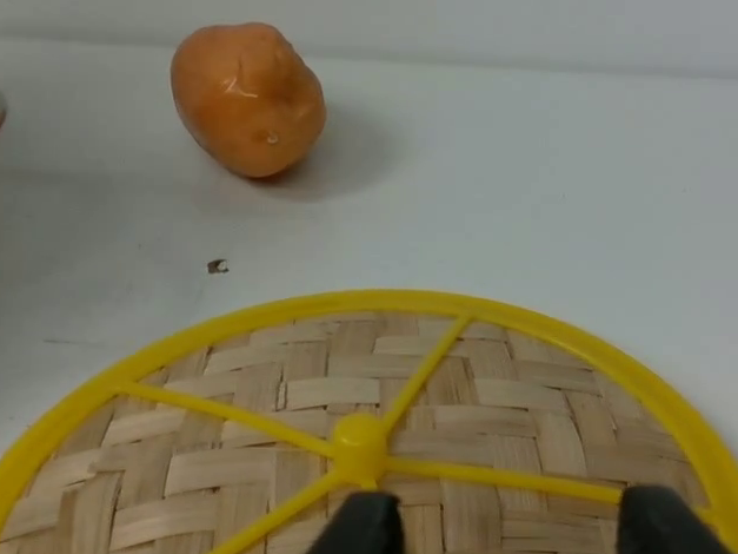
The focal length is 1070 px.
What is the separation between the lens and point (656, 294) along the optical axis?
409 mm

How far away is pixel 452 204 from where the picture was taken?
1.543ft

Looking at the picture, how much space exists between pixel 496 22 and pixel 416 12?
44 millimetres

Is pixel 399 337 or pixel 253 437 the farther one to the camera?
pixel 399 337

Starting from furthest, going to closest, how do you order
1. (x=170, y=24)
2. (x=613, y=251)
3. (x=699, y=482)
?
(x=170, y=24) > (x=613, y=251) > (x=699, y=482)

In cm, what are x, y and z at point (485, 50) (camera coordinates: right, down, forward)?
(6.5, -12.6, 59.3)

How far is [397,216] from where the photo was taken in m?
0.465

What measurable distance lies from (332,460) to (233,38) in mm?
233

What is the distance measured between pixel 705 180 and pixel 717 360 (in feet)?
0.433

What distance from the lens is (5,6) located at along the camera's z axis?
0.644m

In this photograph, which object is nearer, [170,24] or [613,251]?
[613,251]

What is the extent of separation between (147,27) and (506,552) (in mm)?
448

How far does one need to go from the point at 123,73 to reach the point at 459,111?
18.7cm

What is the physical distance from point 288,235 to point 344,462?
177 mm

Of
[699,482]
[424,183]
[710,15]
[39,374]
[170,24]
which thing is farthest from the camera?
[170,24]

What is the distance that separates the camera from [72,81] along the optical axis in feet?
1.935

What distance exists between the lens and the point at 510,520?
0.280 metres

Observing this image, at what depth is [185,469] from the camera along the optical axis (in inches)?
11.95

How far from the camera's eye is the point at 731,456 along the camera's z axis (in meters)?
0.315

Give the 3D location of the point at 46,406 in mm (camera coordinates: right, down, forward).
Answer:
(-108, 43, 373)

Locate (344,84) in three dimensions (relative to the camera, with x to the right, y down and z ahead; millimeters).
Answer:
(-13, -104, 579)

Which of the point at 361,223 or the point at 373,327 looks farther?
the point at 361,223

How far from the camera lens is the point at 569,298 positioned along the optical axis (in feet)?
1.341
